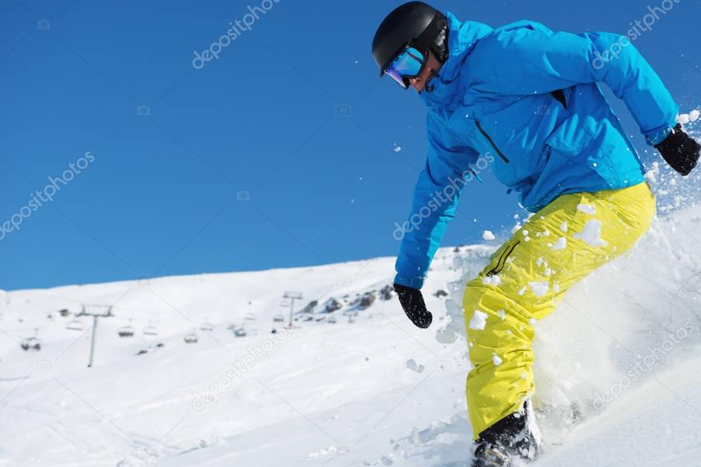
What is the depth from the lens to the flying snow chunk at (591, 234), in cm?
243.4
